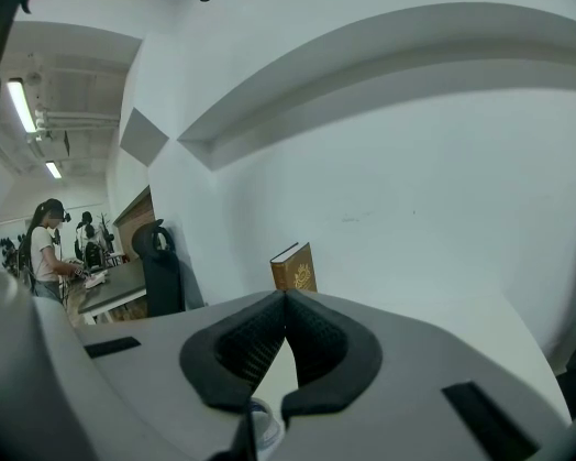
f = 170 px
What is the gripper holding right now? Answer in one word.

Nothing

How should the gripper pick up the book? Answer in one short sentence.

Grip it firmly across its covers so it stays closed, then lift it straight up.

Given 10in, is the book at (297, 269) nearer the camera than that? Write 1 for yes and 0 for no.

0

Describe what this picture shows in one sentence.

A wide-angle view past a gripper's dark fingers shows a brown book standing on a white surface against a white wall, with someone working at a table in the background on the left.

